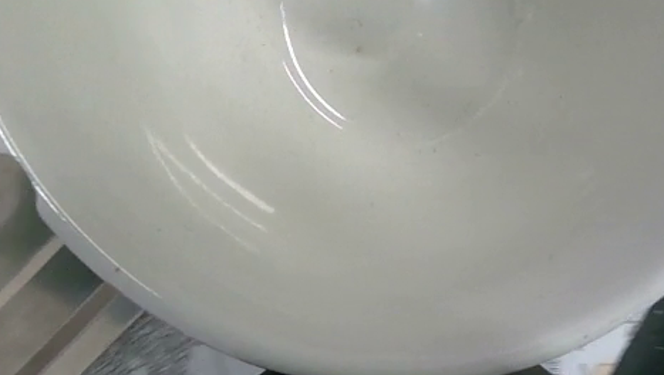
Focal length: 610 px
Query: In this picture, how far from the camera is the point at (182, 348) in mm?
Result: I'd say 249 millimetres.
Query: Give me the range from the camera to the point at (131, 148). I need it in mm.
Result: Looks like 104 millimetres.
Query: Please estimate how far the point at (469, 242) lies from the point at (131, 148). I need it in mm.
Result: Best guess: 57 millimetres.
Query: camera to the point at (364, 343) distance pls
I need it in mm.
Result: 86 millimetres or so.
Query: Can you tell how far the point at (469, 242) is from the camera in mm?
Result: Maybe 102 millimetres.
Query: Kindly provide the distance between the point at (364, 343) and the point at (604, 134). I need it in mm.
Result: About 55 millimetres.
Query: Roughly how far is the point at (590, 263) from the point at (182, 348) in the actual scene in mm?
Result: approx 195 millimetres
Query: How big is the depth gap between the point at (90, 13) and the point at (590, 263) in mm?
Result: Around 20 millimetres, I think.
